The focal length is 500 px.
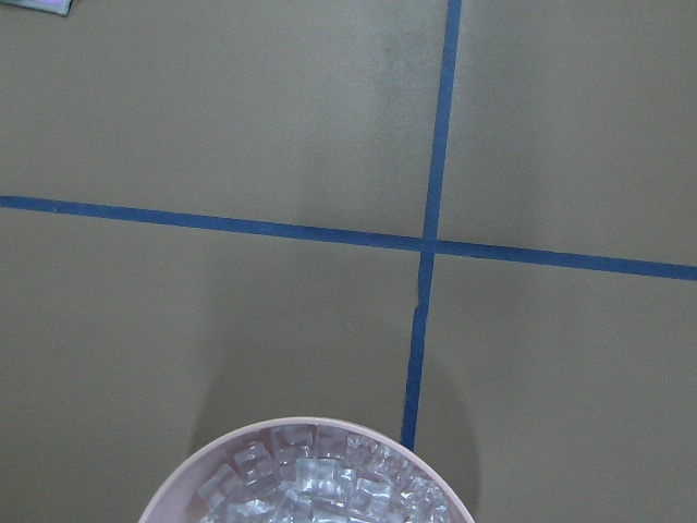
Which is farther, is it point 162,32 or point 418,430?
point 162,32

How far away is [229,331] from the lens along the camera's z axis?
37.4 cm

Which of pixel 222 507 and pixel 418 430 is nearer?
pixel 222 507

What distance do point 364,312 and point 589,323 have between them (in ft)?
0.52

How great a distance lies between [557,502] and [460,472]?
69 mm

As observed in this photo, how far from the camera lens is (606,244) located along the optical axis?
1.180 feet

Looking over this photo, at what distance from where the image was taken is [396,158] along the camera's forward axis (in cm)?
37.6

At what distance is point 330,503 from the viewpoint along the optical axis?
29.7cm

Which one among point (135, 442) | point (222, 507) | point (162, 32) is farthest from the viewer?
point (162, 32)

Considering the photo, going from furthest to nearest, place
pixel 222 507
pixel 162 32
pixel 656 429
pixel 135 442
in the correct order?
pixel 162 32 → pixel 135 442 → pixel 656 429 → pixel 222 507

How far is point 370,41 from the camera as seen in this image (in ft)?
1.26

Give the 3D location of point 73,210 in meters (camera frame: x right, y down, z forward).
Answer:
(-0.215, -0.038, 0.392)

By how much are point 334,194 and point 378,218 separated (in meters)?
0.04

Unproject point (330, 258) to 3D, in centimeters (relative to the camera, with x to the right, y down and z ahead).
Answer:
(-1.4, -0.1, 37.3)

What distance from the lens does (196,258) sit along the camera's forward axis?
38.1 cm

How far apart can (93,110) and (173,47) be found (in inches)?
3.19

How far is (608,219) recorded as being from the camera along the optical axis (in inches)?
14.22

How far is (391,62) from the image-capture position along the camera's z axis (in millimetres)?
383

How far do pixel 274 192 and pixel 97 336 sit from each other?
173mm

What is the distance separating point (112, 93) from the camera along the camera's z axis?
39.8 centimetres

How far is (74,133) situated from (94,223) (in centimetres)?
7.5

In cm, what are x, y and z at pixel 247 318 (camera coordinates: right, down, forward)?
(-7.6, 4.4, 37.4)

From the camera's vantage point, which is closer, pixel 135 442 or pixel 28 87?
pixel 135 442
